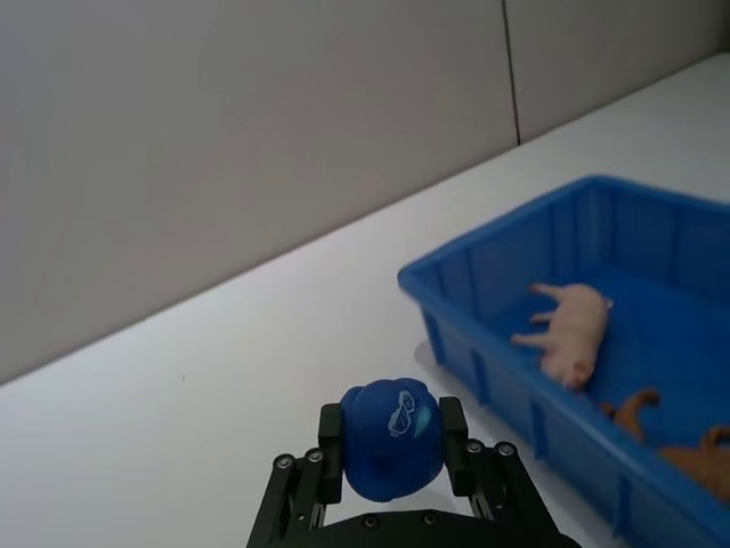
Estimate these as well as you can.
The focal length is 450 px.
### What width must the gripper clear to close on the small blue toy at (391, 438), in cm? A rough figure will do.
3 centimetres

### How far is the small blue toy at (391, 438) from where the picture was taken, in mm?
153 millimetres

